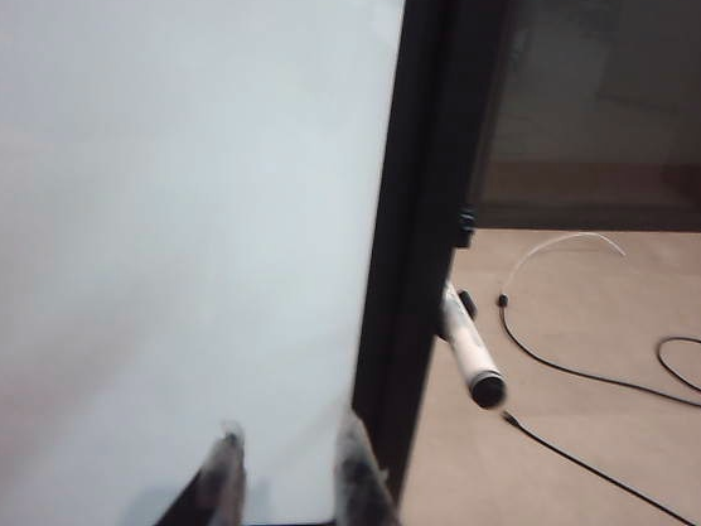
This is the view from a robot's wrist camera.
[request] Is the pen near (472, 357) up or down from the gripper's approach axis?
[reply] Down.
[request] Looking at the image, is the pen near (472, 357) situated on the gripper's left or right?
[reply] Right.
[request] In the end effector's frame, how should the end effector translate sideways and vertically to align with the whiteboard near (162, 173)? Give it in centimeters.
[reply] 7.2 centimeters to the left, then 2.9 centimeters down.
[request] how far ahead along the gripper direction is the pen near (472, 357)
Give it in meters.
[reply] 0.123 meters.
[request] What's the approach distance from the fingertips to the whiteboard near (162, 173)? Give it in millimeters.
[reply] 156 millimeters.
